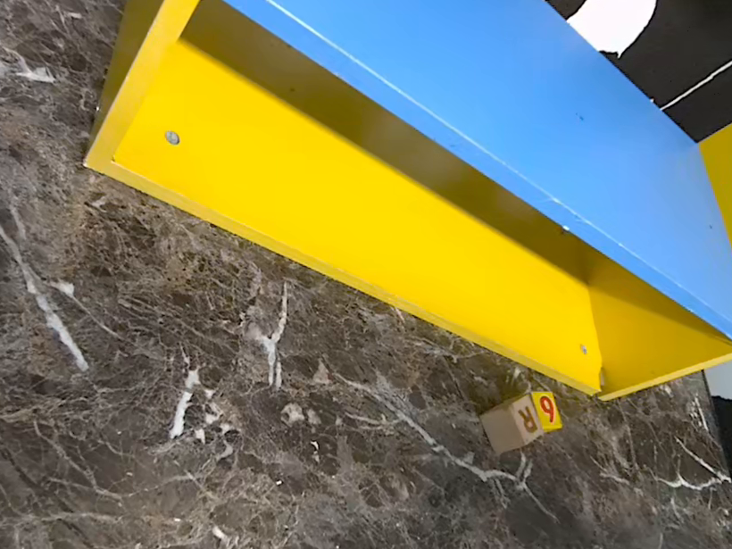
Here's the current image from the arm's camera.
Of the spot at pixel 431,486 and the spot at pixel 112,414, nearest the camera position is the spot at pixel 112,414.
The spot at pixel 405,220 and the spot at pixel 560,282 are twenty-one centimetres apart.
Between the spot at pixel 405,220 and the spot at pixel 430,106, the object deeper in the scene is the spot at pixel 405,220.
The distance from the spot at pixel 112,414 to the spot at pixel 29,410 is four centimetres.
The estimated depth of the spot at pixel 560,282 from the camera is sixty-one centimetres.
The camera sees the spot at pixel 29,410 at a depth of twenty-six centimetres.
